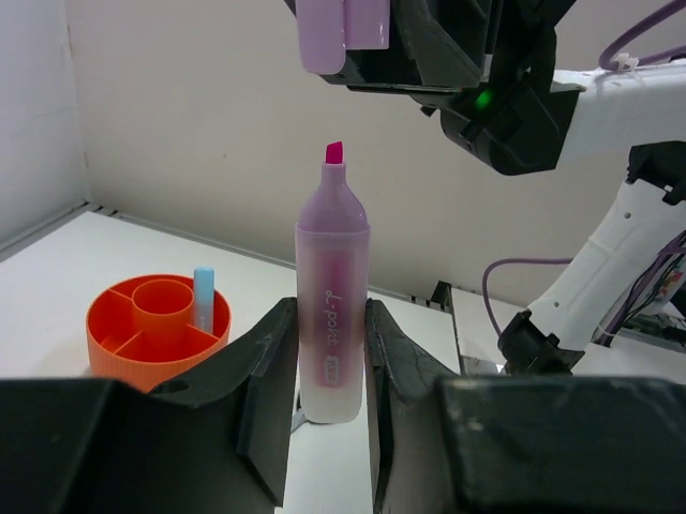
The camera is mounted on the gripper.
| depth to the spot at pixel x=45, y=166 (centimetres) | 71.4 |
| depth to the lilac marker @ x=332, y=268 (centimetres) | 12.7 |
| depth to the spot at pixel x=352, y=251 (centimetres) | 12.6 |
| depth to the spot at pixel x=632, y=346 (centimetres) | 81.9 |
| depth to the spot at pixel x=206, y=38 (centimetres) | 66.7 |
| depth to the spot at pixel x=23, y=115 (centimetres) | 64.4 |
